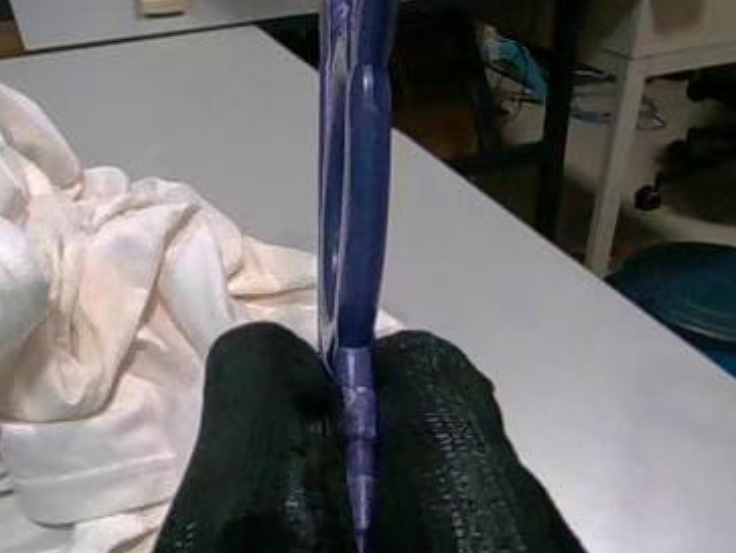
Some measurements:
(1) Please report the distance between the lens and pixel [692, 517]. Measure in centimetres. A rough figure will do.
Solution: ~27 centimetres.
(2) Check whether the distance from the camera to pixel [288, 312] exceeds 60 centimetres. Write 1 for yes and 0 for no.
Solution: 0
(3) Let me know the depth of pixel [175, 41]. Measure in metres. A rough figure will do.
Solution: ~0.78 metres.
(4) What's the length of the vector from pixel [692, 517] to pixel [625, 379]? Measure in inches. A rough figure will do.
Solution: ~3 inches.
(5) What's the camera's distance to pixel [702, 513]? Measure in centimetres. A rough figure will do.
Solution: ~27 centimetres.
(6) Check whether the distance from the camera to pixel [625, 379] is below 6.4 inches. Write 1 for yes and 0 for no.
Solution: 0
